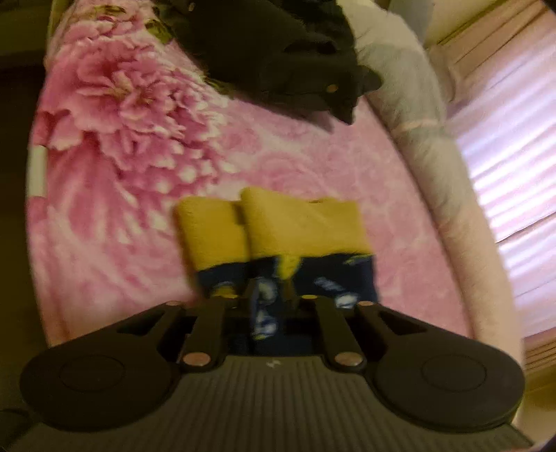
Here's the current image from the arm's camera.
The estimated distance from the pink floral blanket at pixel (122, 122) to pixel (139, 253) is 0.123 m.
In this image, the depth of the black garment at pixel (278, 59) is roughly 0.274 m.
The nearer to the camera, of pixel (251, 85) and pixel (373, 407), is pixel (373, 407).
